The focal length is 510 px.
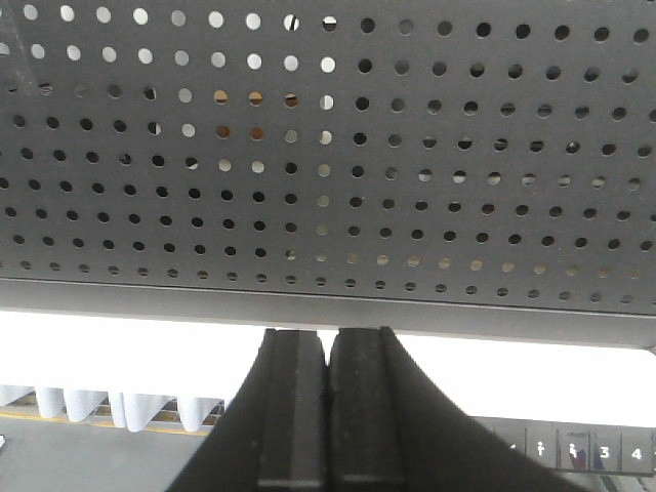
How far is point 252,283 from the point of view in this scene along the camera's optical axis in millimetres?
270

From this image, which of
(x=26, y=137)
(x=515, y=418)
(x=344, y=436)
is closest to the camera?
(x=344, y=436)

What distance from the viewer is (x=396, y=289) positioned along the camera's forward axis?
266 millimetres

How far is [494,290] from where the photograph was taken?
26.3 cm

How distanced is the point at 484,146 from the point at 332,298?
0.358ft

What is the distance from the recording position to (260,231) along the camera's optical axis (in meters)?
0.256

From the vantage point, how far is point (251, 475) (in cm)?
6.6

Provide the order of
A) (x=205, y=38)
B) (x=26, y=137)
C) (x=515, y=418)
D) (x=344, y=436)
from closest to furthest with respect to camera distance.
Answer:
(x=344, y=436)
(x=205, y=38)
(x=26, y=137)
(x=515, y=418)

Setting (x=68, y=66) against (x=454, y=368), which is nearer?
(x=68, y=66)

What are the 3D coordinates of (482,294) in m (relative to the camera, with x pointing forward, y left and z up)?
(0.265, -0.081, -0.034)

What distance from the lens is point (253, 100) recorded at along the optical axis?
0.228 meters

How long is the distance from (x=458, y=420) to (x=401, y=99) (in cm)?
17.0

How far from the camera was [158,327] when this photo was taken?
0.277 meters

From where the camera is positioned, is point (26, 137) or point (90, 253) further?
point (90, 253)

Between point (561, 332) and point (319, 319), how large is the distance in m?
0.130

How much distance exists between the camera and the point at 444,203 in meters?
0.242

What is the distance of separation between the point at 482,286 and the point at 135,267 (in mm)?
182

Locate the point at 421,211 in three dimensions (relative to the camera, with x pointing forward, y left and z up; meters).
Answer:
(0.245, -0.046, 0.009)

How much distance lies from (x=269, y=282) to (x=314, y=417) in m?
0.192

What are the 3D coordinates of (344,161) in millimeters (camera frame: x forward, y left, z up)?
(236, -8, 32)

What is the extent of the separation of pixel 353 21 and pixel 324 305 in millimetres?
143

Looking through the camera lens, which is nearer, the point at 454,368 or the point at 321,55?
the point at 321,55

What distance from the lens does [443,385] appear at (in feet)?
0.839
